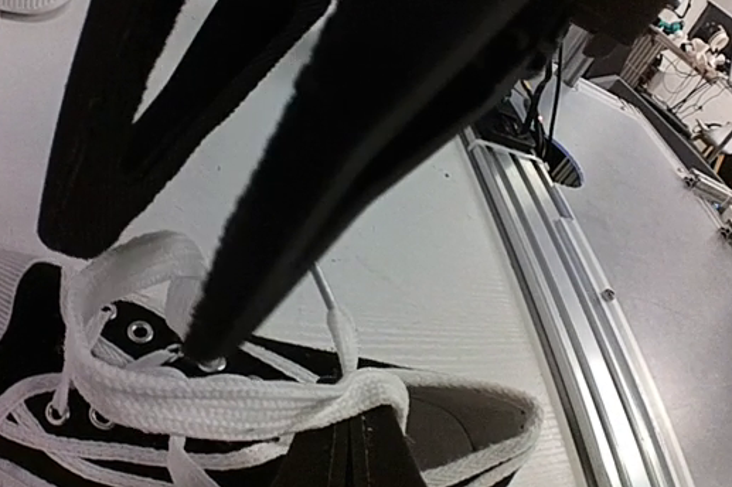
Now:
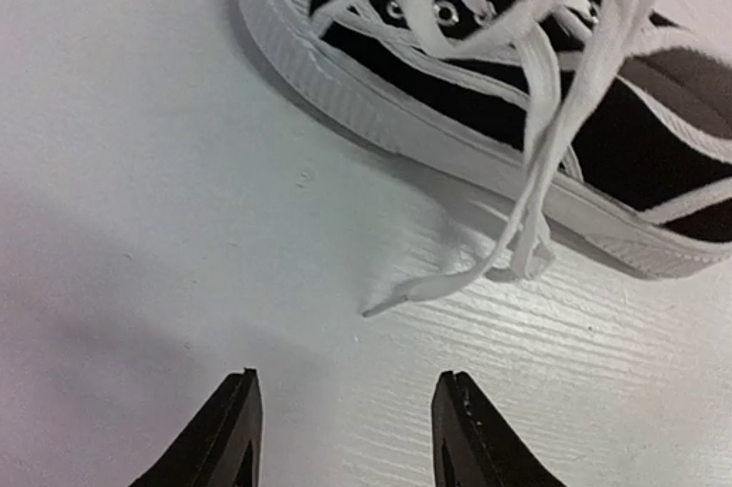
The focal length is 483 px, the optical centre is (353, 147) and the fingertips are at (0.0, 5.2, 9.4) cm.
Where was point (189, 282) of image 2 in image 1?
out of view
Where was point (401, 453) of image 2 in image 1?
out of view
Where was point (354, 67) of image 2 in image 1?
[27, 477]
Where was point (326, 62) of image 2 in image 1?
[0, 473]
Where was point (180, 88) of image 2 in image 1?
out of view
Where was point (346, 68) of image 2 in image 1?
[20, 479]
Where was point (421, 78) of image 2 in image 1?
out of view
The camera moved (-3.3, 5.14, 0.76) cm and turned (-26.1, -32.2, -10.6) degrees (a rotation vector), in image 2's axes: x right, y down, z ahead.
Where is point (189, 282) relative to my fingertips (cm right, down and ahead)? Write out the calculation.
In image 1: out of view, so can't triangulate
Depth by eye ≈ 16.8 cm
Right of the camera ≈ -6.1 cm
Down from the camera ≈ 5.0 cm
From the fingertips = (right, down, depth) - fingertips = (-6.1, 5.0, 16.8) - (0.0, 5.2, 9.4) = (-6.1, -0.2, 7.4) cm
Is that point where the fingertips would close? no
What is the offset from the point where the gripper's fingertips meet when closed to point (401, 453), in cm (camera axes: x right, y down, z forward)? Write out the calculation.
In image 1: out of view, so can't triangulate
Depth by eye ≈ 15.3 cm
Right of the camera ≈ 1.8 cm
Down from the camera ≈ 11.3 cm
From the fingertips = (right, down, depth) - fingertips = (1.8, 11.3, 15.3) - (0.0, 5.2, 9.4) = (1.8, 6.1, 5.9) cm
Is that point where the fingertips would close? no
